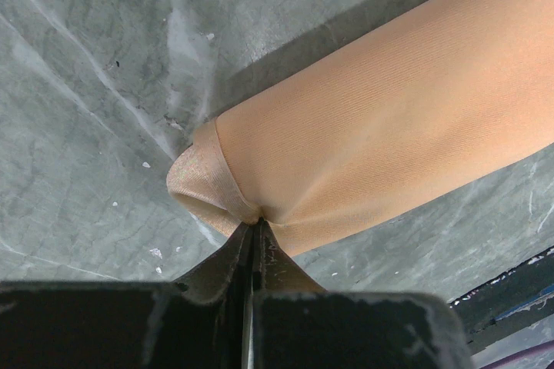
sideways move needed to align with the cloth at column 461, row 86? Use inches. Approximately 2.7 in to the right.
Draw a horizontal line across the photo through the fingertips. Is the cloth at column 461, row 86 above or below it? In the photo, the cloth at column 461, row 86 is above the fingertips.
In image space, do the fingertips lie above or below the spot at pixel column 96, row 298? The fingertips appear above the spot at pixel column 96, row 298 in the image.
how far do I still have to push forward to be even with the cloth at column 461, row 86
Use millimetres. About 11 mm along the axis.
